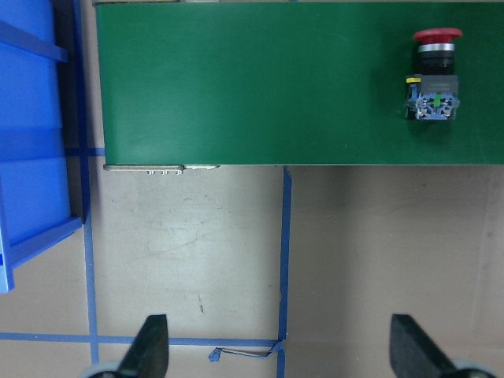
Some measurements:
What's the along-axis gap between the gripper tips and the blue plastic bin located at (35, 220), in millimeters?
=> 203 mm
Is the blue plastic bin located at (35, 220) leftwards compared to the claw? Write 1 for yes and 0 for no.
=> 1
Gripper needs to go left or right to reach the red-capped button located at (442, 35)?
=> right
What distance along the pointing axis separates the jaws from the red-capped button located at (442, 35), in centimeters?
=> 17.7 cm
